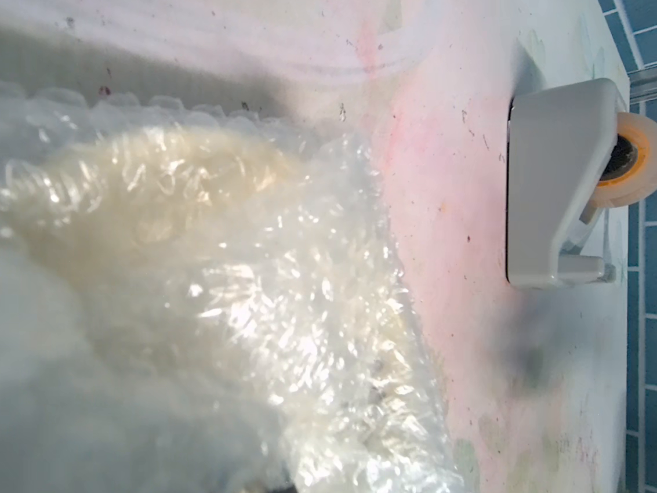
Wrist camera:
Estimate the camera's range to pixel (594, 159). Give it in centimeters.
24.6 centimeters
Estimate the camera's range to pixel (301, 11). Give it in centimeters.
12.7 centimeters
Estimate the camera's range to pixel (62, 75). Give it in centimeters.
7.3 centimeters
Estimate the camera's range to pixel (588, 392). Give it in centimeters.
42.3 centimeters
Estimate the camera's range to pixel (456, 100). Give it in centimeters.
21.4 centimeters
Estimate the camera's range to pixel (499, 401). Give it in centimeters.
25.8 centimeters
